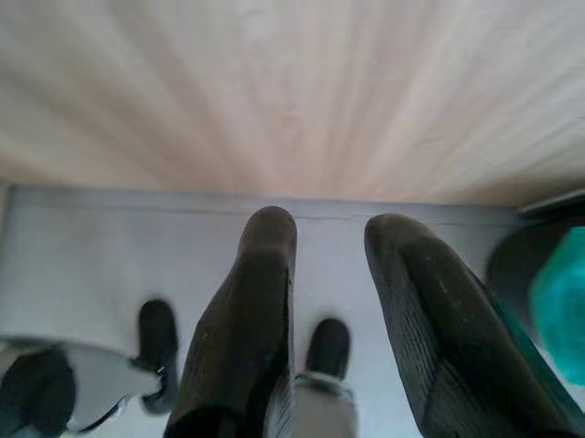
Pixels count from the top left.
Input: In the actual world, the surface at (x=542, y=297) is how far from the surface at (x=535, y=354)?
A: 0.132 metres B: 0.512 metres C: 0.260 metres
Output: B
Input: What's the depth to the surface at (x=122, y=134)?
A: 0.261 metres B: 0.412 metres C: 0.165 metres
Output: B
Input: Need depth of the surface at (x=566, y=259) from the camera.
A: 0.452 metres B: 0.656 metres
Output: A
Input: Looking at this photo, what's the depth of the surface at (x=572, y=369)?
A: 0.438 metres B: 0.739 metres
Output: A
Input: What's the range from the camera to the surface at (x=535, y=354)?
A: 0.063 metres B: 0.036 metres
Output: A
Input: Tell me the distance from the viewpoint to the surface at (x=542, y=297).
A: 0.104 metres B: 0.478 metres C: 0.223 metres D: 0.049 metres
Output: B
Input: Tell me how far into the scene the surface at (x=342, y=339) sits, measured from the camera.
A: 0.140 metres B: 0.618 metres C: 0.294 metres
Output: B
